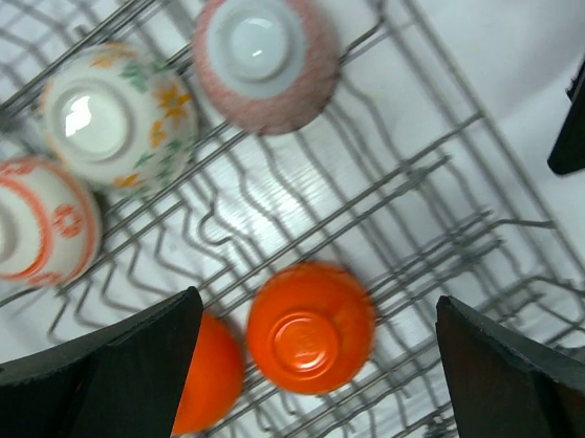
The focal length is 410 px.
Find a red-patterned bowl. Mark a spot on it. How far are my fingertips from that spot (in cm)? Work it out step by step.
Where the fingertips would meet: at (317, 303), depth ≈ 14.9 cm
Red-patterned bowl: at (37, 221), depth ≈ 31.0 cm
Forward = object depth − fingertip depth = 31.0 − 14.9 = 16.1 cm
Right of the fingertips ≈ -22.1 cm
Down from the fingertips ≈ -4.3 cm
Distance = √(forward² + right² + down²) = √(16.1² + (-22.1)² + (-4.3)²) = 27.7 cm
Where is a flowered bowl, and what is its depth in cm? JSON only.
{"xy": [115, 115], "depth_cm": 28.6}
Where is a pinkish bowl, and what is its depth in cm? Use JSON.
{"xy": [268, 59], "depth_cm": 27.8}
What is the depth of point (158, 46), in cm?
34.4
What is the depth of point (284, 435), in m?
0.38
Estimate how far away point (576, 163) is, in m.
0.21
